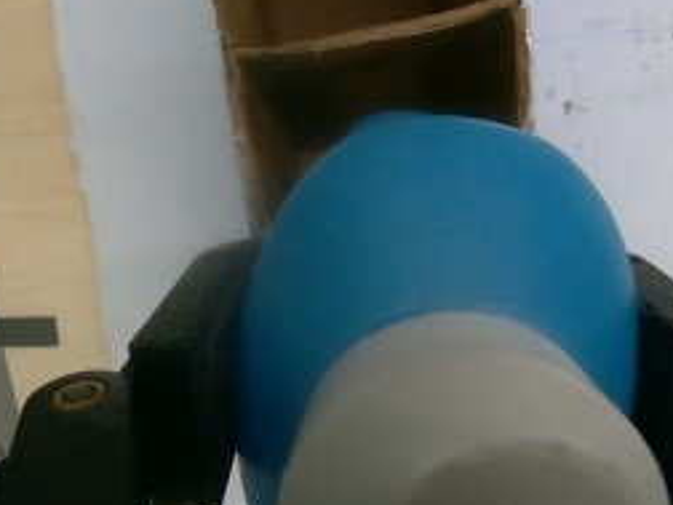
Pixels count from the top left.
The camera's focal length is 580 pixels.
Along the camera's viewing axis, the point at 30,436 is 6.3 centimeters out.
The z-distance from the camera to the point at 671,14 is 32.7 centimeters.
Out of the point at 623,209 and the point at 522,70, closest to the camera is the point at 522,70.
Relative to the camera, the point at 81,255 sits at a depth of 39.7 centimeters.
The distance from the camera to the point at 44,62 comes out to 36.9 centimeters.
